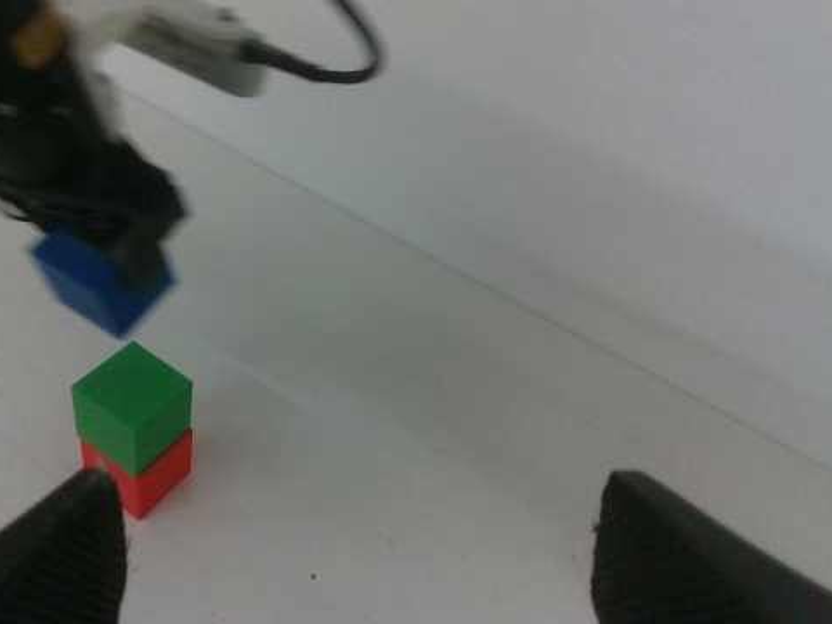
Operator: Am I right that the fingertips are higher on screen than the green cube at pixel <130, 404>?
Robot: no
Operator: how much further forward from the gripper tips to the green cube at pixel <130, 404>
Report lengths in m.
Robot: about 0.311 metres
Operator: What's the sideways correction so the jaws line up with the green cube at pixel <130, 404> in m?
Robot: left: 0.118 metres
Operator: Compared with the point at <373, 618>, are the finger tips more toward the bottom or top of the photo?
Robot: top
